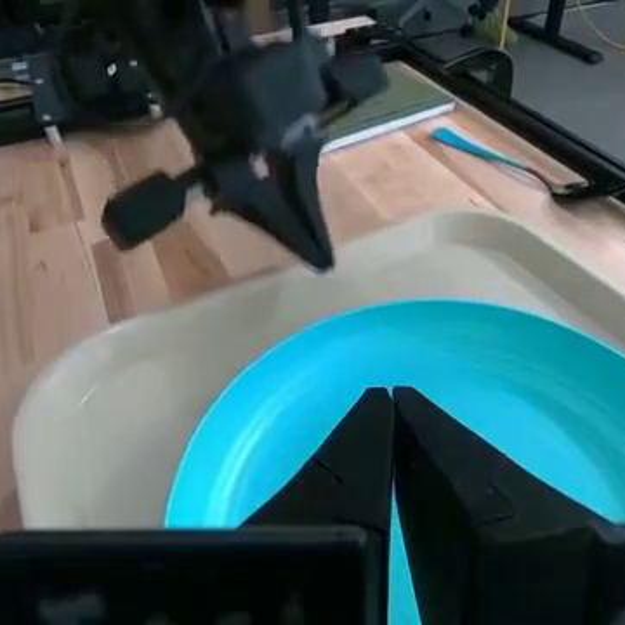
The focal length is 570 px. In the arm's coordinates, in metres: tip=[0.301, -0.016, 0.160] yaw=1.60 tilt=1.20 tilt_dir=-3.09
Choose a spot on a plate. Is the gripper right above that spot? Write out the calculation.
Plate: pixel (577, 414)
Where the gripper would land: below the picture
Gap right in the picture ≈ 0.106 m
Gap up in the picture ≈ 0.124 m
Picture right, in the arm's axes = (cos(yaw), sin(yaw)) = (cos(1.60), sin(1.60)) = (-0.029, 1.000)
Picture up, in the arm's axes = (-sin(yaw), cos(yaw)) = (-1.000, -0.029)
Move = gap right × picture right + gap up × picture up = 0.106 × (-0.029, 1.000) + 0.124 × (-1.000, -0.029) = (-0.127, 0.102) m
New position = tip + move = (0.301, -0.016) + (-0.127, 0.102) = (0.174, 0.086) m
Length of the move = √((-0.127)² + 0.102²) = 0.163 m
Lined up (within 0.02 m)? 0.163 ≥ 0.02, so no
